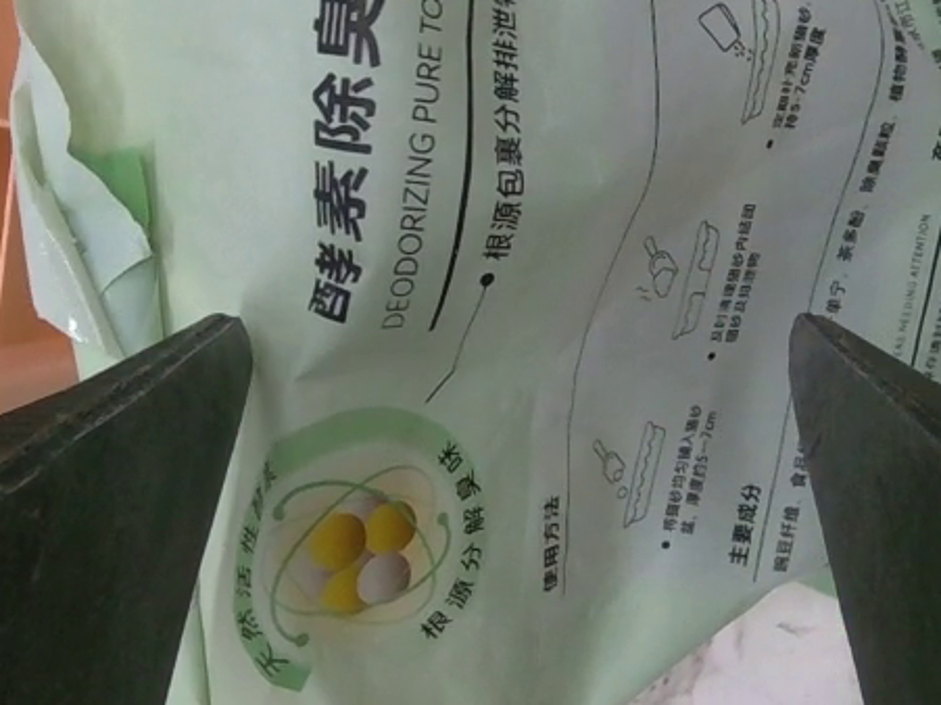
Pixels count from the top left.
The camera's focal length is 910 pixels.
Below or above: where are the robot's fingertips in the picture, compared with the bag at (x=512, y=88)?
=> below
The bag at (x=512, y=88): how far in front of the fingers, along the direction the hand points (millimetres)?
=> 27mm
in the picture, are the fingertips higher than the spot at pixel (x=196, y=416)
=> yep
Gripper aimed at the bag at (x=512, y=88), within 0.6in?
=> nope
